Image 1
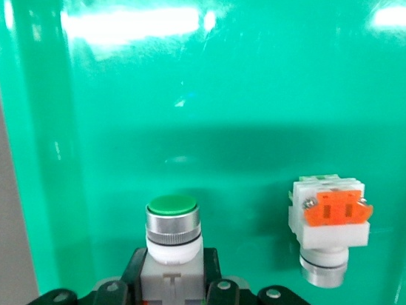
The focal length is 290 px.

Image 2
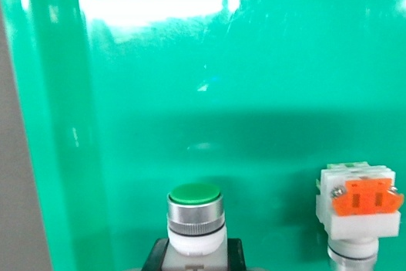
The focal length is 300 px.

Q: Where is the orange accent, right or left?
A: Right.
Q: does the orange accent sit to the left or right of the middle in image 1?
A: Right.
